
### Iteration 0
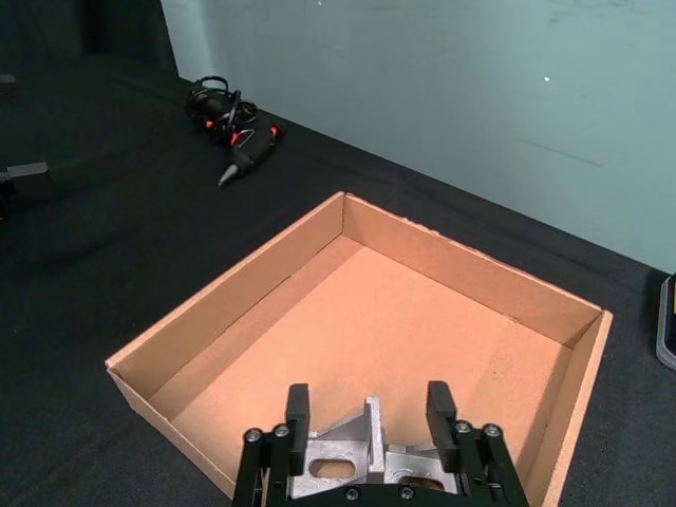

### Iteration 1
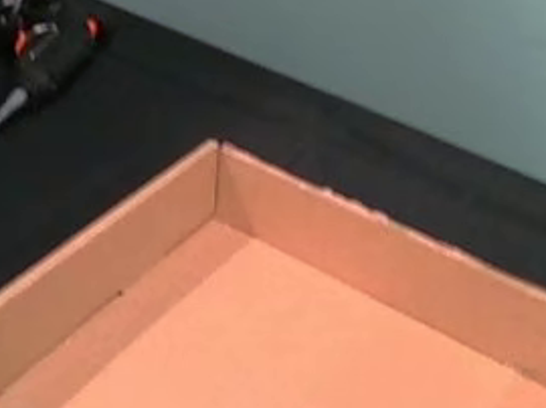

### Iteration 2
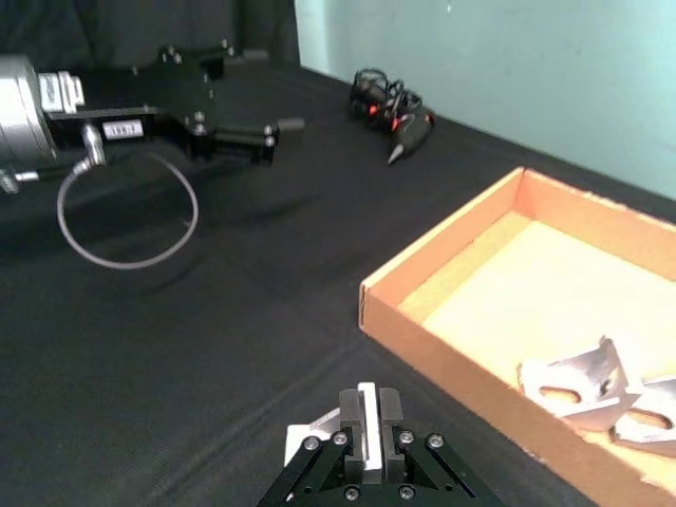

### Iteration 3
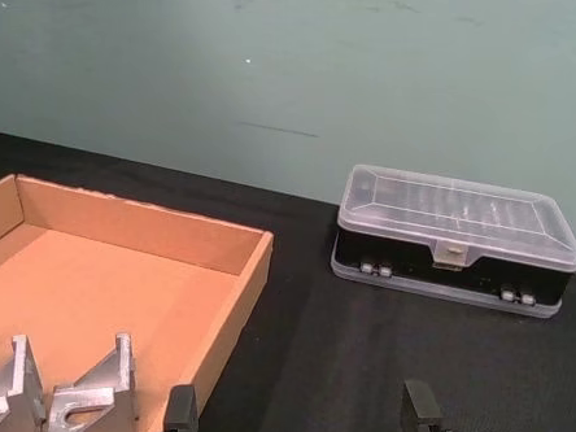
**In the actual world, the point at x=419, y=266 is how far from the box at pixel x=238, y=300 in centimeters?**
13.6 cm.

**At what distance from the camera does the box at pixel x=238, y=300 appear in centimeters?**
27.3 cm.

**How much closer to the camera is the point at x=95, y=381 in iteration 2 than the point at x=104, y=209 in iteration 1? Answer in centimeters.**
13.2 cm.

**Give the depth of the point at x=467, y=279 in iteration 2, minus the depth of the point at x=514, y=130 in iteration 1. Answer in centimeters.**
-42.9 cm.

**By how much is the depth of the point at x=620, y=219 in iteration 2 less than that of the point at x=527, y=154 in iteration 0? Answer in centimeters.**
31.8 cm.

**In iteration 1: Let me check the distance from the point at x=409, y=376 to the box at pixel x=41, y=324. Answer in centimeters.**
13.9 cm.

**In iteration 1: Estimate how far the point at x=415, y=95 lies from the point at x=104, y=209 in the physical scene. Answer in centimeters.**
47.0 cm.

